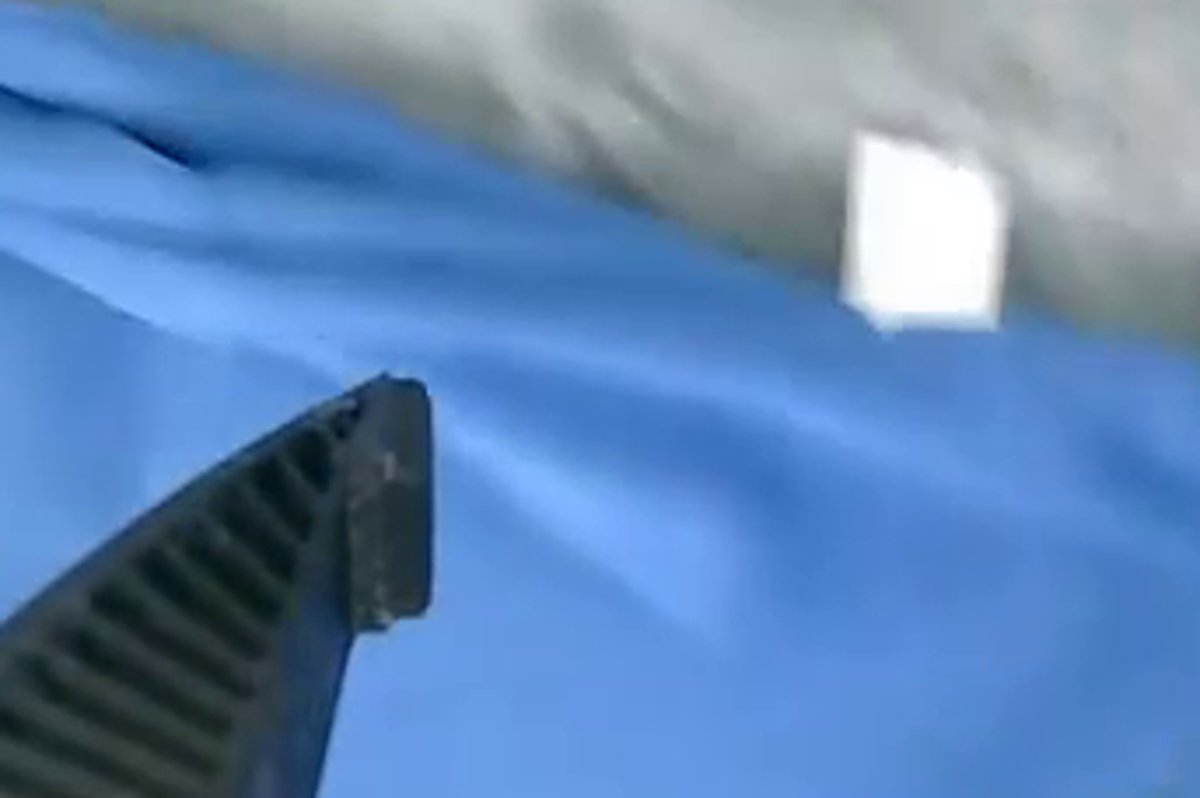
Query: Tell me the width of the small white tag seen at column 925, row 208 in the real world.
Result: About 1.7 cm
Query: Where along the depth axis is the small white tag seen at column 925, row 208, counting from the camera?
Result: About 16.8 cm
